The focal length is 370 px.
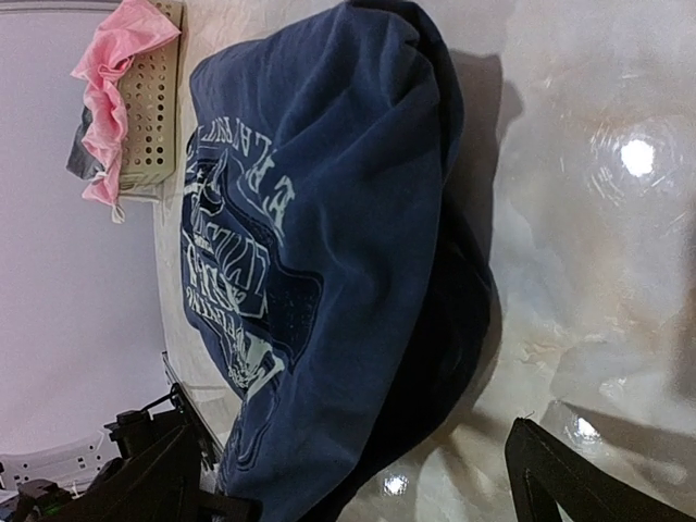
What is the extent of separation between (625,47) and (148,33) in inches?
19.93

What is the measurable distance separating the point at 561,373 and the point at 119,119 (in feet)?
1.546

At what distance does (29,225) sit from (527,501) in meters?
0.770

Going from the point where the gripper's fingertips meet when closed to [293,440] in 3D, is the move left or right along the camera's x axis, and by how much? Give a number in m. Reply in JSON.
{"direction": "left", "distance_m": 0.022}

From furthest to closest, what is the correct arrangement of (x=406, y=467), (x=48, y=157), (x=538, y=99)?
(x=48, y=157), (x=406, y=467), (x=538, y=99)

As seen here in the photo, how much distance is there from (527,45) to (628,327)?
0.092 m

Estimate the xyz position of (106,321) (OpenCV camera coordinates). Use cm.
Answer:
(-48.4, 12.3, 62.2)

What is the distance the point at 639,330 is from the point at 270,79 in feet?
0.516

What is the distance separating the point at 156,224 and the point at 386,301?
0.616 metres

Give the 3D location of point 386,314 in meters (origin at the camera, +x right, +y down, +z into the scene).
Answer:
(0.011, 0.016, 0.110)

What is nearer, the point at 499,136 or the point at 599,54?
the point at 599,54

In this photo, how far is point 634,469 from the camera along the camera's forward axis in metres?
0.079

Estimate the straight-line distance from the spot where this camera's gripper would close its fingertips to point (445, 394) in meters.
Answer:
0.048

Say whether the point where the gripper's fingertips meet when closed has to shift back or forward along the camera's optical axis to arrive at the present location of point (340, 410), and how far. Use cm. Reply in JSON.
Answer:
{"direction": "forward", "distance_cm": 2.5}

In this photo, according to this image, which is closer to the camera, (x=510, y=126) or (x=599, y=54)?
(x=599, y=54)

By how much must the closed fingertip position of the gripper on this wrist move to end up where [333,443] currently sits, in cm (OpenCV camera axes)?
(-0.7, 1.3, 2.8)

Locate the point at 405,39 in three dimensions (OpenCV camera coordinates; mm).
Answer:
(15, -60, 88)

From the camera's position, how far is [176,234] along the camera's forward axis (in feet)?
1.533

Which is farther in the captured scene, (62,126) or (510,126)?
(62,126)

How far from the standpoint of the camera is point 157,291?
688 millimetres

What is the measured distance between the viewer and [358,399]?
117mm

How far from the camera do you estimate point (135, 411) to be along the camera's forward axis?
0.489 metres

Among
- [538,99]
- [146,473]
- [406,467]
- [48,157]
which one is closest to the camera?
[146,473]

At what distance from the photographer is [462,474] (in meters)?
0.134

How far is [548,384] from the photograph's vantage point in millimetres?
105

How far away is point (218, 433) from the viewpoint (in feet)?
1.429

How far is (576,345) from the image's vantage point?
0.097 m
